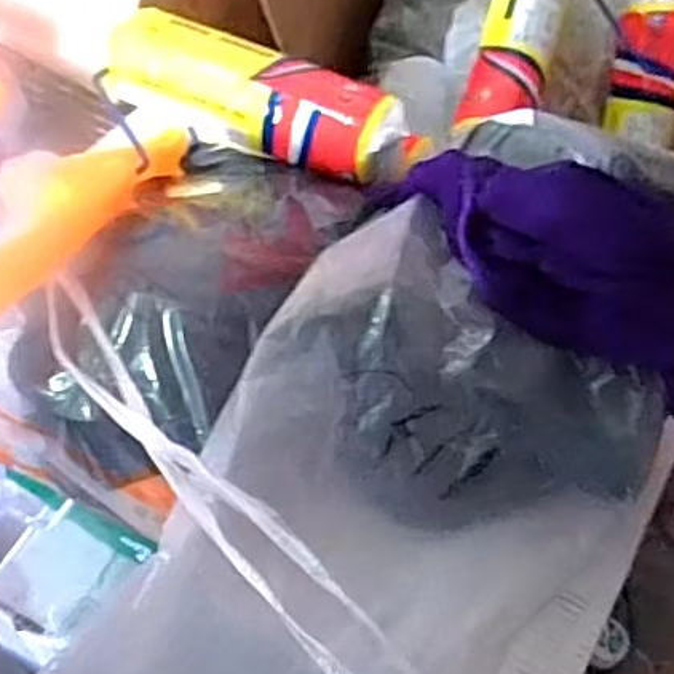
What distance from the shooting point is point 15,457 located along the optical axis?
581mm

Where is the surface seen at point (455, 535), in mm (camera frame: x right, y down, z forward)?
(72, 120, 540)

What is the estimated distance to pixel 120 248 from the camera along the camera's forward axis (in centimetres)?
58.7

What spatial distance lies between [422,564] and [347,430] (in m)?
0.094

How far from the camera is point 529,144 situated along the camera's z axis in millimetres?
644

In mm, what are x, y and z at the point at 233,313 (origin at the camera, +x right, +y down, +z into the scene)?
(-65, -14, 569)

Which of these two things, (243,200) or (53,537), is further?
(53,537)

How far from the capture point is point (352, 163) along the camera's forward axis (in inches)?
26.30

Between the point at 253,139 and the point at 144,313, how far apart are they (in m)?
0.190

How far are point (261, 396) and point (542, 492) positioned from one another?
191 millimetres

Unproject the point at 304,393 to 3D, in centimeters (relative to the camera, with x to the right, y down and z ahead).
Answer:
(-1.9, 3.2, 50.1)

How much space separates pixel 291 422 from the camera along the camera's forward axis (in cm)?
48.8

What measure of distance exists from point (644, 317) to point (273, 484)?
250 millimetres

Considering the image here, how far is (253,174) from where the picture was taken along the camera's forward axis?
27.35 inches

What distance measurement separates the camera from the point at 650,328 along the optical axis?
0.565m

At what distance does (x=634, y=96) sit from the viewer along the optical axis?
96.3cm

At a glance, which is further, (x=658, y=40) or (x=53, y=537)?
(x=658, y=40)

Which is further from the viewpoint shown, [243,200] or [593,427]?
[243,200]

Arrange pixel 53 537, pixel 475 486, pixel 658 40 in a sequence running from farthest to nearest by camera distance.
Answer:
pixel 658 40 → pixel 53 537 → pixel 475 486

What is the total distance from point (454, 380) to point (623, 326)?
0.108 m

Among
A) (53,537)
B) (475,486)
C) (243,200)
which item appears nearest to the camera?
(475,486)

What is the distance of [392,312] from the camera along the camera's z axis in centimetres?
55.1

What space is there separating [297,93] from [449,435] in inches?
10.96
